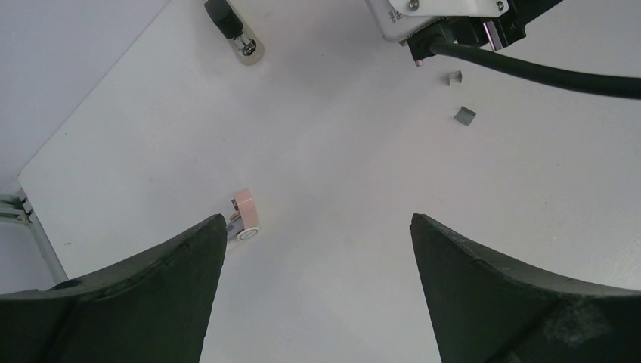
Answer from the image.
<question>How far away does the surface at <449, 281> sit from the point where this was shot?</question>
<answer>0.107 m.</answer>
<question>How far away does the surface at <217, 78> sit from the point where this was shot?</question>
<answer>0.444 m.</answer>
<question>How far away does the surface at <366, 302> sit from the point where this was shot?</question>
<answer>0.312 m.</answer>
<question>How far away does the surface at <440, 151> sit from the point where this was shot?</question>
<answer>0.327 m.</answer>
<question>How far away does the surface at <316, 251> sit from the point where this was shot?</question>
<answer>0.340 m.</answer>
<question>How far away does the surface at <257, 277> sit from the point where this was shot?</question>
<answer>0.353 m.</answer>
